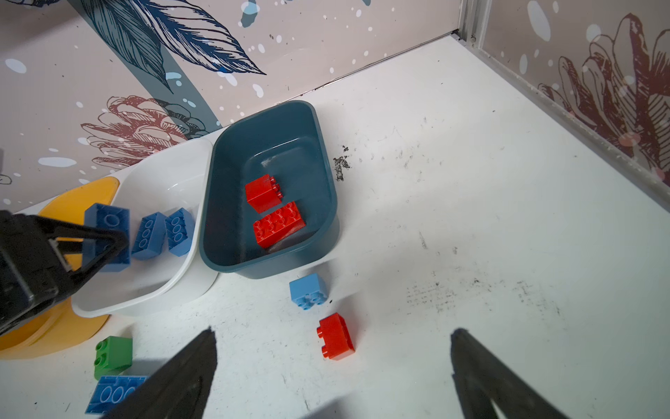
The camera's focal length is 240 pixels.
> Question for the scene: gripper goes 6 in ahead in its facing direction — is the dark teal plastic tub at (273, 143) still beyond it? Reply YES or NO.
YES
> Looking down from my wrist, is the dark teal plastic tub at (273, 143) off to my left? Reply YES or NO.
YES
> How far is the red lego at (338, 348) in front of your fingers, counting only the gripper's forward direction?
About 71 mm
